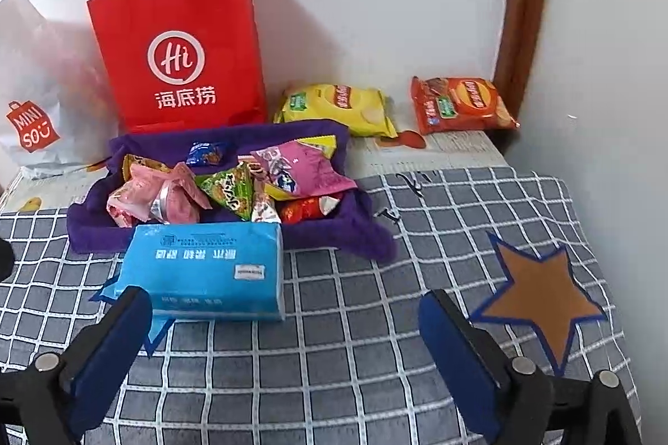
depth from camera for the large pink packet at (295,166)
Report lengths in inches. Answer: 15.1 in
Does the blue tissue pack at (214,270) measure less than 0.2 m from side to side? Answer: Yes
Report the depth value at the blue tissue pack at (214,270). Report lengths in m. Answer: 0.296 m
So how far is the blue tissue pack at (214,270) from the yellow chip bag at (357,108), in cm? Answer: 35.7 cm
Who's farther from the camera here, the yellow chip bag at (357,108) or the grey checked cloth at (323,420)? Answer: The yellow chip bag
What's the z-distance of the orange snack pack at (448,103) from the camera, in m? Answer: 0.528 m
